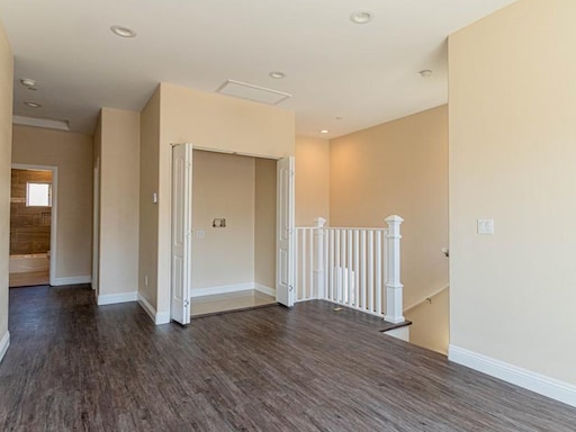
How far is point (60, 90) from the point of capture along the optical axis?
466 cm

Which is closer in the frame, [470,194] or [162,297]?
[470,194]

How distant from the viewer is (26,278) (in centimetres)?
755

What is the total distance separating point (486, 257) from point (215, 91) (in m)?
3.61

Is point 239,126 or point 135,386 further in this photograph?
point 239,126

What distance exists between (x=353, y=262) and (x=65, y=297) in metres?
4.50

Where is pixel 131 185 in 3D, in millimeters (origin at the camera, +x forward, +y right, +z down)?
(5596, -2349, -469)

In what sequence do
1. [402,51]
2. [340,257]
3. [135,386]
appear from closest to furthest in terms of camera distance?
[135,386] < [402,51] < [340,257]

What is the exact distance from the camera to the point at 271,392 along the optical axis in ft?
8.54

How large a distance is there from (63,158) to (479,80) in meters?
6.95

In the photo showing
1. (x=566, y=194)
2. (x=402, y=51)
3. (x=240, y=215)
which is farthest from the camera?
(x=240, y=215)

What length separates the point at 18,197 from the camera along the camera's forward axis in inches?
407

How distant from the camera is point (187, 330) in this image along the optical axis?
4087mm

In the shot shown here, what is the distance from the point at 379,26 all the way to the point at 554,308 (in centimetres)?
252

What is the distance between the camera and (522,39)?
2.50 metres

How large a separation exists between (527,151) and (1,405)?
401 cm

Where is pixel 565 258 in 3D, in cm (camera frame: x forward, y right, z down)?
(228, 187, 28)

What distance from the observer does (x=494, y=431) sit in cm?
202

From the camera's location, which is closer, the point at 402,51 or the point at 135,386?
the point at 135,386

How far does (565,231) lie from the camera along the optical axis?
7.48 ft

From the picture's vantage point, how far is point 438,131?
5.03 m

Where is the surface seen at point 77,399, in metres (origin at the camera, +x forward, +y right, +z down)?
(2.58, -1.43, 1.26)

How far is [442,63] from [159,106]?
3.25m
